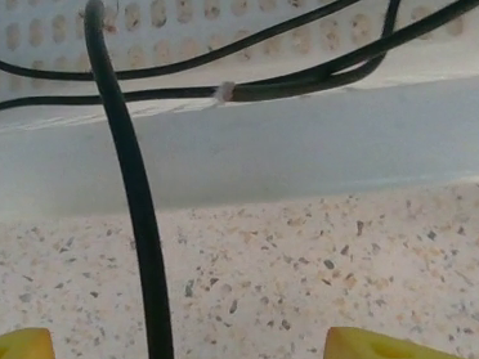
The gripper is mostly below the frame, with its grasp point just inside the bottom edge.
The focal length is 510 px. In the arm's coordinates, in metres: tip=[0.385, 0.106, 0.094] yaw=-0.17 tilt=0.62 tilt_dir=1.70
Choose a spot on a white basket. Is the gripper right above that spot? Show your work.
White basket: at (385, 156)
Where the gripper would land: (236, 300)
Gap right in the image ~ 0.032 m
Gap up in the image ~ 0.031 m
Image right, in the arm's axes = (cos(yaw), sin(yaw)) = (cos(-0.17), sin(-0.17)) = (0.986, -0.169)
Image up, in the arm's axes = (-sin(yaw), cos(yaw)) = (0.169, 0.986)
Move = gap right * image right + gap up * image up = 0.032 * (0.986, -0.169) + 0.031 * (0.169, 0.986) = (0.037, 0.025) m
Target = tip + move = (0.385, 0.106) + (0.037, 0.025) = (0.422, 0.131) m
Distance to move = sqrt(0.037**2 + 0.025**2) = 0.045 m
Lined up (within 0.02 m)? 0.045 >= 0.02, so no
